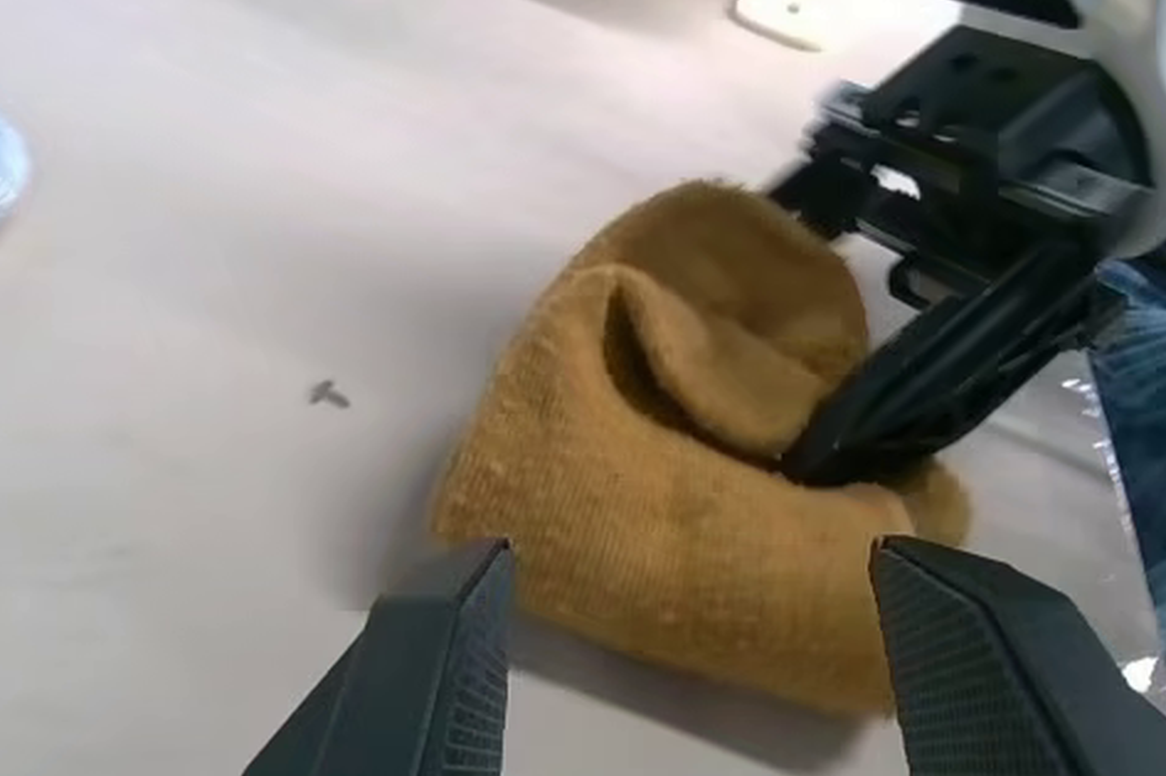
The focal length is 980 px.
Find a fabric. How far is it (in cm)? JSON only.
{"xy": [689, 343], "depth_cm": 17.4}
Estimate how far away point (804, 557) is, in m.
0.151
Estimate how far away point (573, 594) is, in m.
0.147
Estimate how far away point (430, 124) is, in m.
0.266
